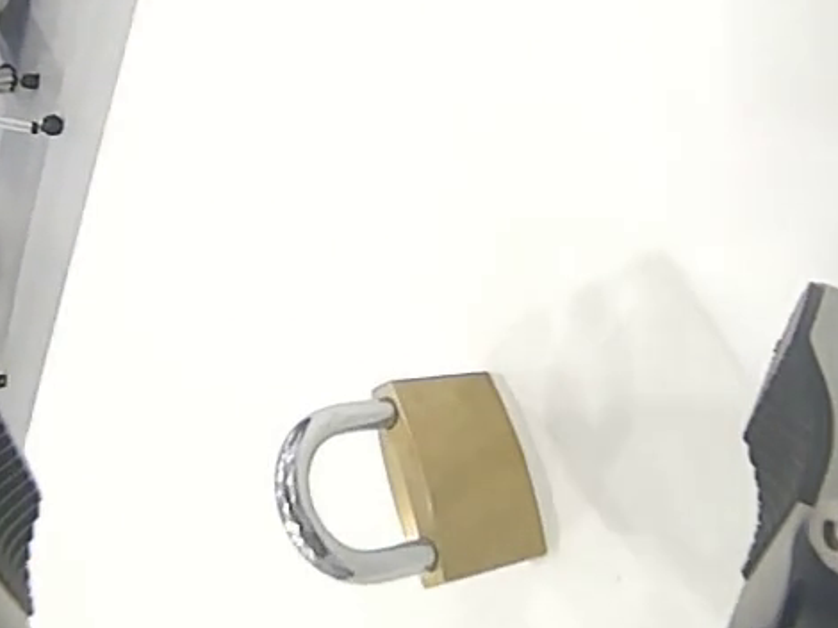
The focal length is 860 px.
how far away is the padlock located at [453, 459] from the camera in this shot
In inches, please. 7.5 in
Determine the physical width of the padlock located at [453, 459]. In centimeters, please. 4.2 cm
